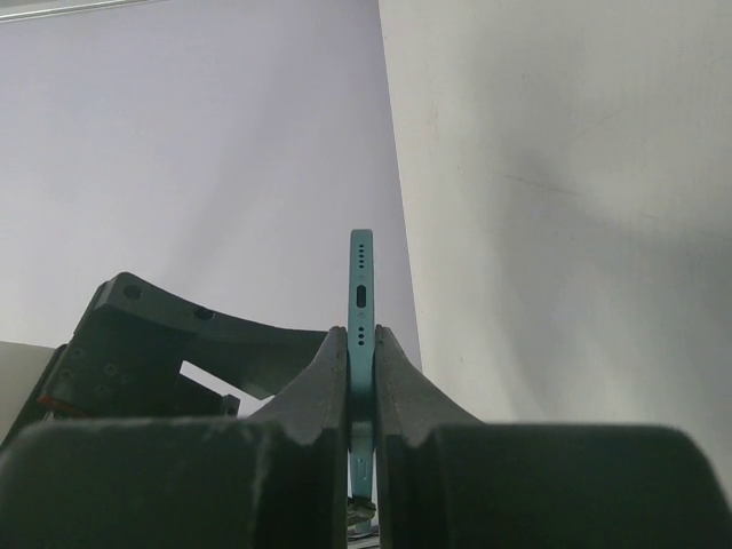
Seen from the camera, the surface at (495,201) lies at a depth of 0.233m.
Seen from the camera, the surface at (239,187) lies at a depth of 0.687m.
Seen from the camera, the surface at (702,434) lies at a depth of 0.108m.
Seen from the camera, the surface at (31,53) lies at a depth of 0.605m.
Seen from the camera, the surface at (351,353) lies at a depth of 0.115m.
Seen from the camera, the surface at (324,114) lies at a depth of 0.662m.
